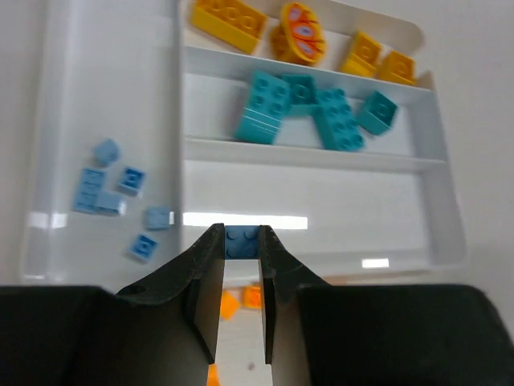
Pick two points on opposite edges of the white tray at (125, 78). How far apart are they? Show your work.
Physical span ≈ 36.1 cm
Opposite edges: (34, 145), (445, 145)
Span in pixels = 445 - 34 = 411 px
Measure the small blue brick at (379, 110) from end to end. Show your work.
Physical span ≈ 3.8 cm
Opposite edges: (368, 131), (387, 98)
Span in pixels = √((387 - 368)² + (131 - 98)²) = 38 px
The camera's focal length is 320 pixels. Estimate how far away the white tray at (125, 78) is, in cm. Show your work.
Distance from the camera = focal length × physical span / span in pixels = 320 × 36.1 / 411 = 28.1 cm
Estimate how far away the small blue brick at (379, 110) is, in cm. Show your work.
Distance from the camera = focal length × physical span / span in pixels = 320 × 3.8 / 38 = 32.0 cm
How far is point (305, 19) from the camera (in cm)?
29.1
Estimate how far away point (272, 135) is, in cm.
24.9
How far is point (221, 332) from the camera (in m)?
0.24
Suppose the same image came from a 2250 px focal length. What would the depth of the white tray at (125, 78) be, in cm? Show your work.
Distance from the camera = focal length × physical span / span in pixels = 2250 × 36.1 / 411 = 197.6 cm
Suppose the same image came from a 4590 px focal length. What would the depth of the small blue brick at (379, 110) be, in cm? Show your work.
Distance from the camera = focal length × physical span / span in pixels = 4590 × 3.8 / 38 = 459.0 cm
